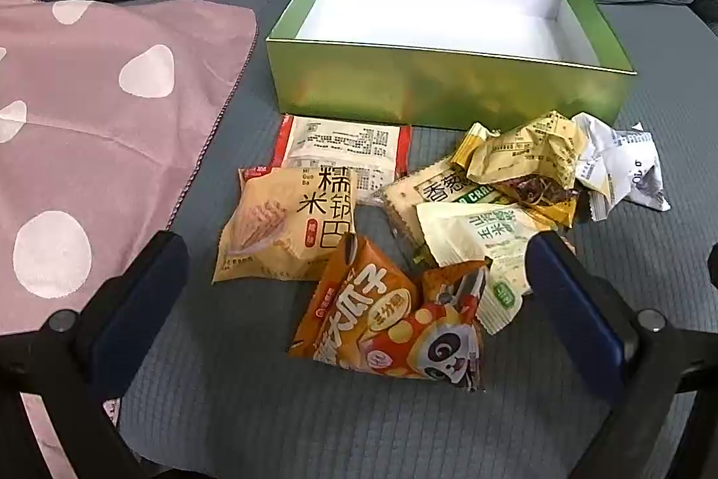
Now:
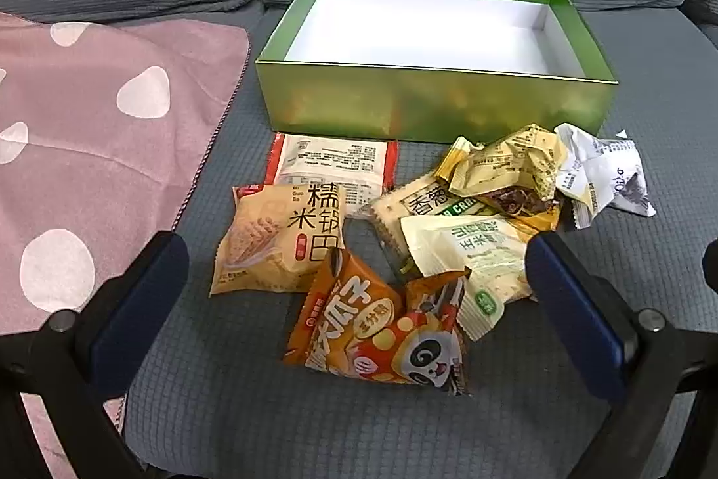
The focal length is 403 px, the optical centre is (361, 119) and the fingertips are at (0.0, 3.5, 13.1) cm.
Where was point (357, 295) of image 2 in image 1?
[372, 285]
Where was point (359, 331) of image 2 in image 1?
[373, 323]
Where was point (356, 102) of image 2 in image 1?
[367, 84]
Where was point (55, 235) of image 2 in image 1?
[51, 217]
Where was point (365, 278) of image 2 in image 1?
[381, 266]
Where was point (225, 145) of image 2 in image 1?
[230, 126]
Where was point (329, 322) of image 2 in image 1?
[342, 313]
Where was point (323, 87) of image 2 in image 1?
[334, 68]
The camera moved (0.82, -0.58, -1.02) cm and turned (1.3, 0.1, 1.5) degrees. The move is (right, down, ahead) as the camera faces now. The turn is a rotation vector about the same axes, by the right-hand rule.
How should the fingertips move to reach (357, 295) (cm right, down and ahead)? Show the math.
In image 1: (372, 285)
Lens distortion: small
Corrected for the turn = (372, 285) rotated by (-1.3, -0.1, -1.5) degrees = (376, 295)
Shift in x = 376 - 357 = 19 px
Pixels from centre = 376 - 361 = 15 px
Depth = (focal length * move right - pixels from centre * move ahead) / shift = (403 * 0.82 - 15 * (-1.02)) / 19 = (330.46 - (-15.3)) / 19 = 345.76 / 19 = 18.2 cm
Right of the camera ≈ -0.2 cm
Down from the camera ≈ 8.5 cm
Offset = (right, down, depth) - fingertips = (-0.2, 8.5, 18.2) - (0.0, 3.5, 13.1) = (-0.2, 5.0, 5.1) cm
Between the fingers? no
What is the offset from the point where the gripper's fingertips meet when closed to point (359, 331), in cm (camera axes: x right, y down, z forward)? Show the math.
In image 1: (373, 323)
Lens distortion: too large to triangulate
Depth ≈ 16.7 cm
Right of the camera ≈ -0.1 cm
Down from the camera ≈ 9.7 cm
Offset = (right, down, depth) - fingertips = (-0.1, 9.7, 16.7) - (0.0, 3.5, 13.1) = (-0.1, 6.2, 3.6) cm
Between the fingers? no
